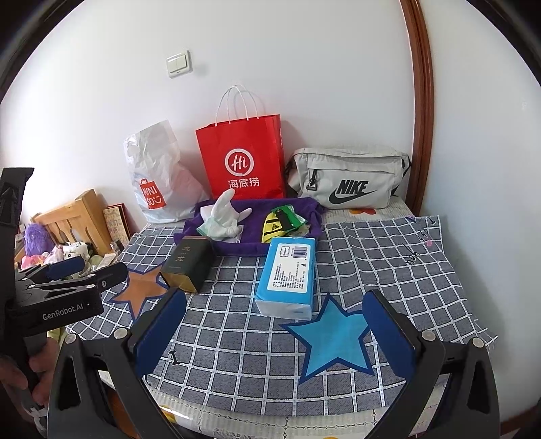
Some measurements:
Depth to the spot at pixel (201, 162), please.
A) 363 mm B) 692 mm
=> B
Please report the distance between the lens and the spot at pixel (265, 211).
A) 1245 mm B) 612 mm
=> B
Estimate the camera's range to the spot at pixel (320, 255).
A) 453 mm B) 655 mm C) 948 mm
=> A
